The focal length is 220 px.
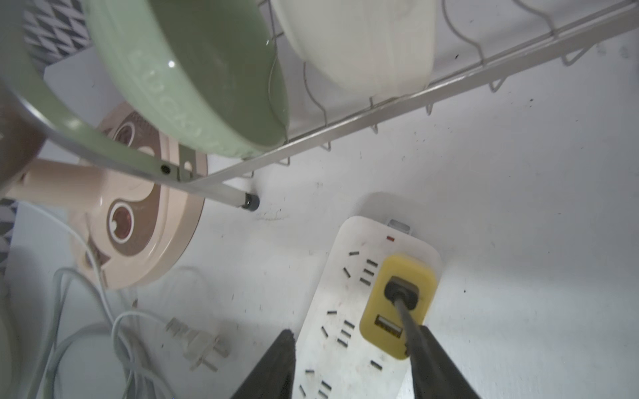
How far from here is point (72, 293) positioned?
29.7cm

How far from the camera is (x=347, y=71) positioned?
0.107 metres

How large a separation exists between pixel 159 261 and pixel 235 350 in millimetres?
120

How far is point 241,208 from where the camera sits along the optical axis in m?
0.220

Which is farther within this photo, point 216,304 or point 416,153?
point 216,304

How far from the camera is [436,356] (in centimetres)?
7.1

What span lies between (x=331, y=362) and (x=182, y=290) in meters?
0.173

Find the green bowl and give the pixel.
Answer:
(193,79)

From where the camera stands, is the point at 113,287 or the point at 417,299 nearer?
the point at 417,299

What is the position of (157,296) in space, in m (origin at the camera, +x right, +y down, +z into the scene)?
(-0.182, 0.093, 0.241)

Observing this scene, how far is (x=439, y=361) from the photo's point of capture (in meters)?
0.069

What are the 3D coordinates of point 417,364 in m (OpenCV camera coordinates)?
(0.031, 0.051, 0.077)

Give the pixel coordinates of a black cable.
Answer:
[406,318]

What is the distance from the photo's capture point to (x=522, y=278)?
0.145m

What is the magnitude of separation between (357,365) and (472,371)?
0.246 ft

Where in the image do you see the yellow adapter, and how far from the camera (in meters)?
(398, 266), 0.124 meters

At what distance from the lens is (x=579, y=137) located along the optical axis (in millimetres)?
145

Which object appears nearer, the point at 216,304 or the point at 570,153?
the point at 570,153

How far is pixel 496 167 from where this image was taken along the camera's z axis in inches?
6.20

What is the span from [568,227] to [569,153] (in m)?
0.045
